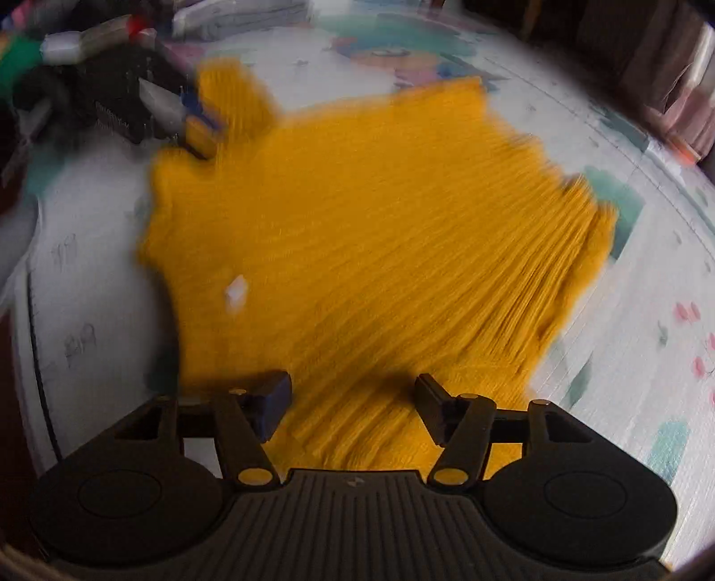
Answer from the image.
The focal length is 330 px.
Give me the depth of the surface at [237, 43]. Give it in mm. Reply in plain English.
The surface at [237, 43] is at a depth of 444 mm.

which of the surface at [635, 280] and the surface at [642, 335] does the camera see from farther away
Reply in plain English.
Out of the surface at [635, 280] and the surface at [642, 335], the one further from the camera is the surface at [635, 280].

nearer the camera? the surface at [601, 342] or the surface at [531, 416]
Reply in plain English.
Of the surface at [601, 342] and the surface at [531, 416], the lower depth value goes to the surface at [531, 416].

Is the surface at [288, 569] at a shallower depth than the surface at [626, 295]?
yes

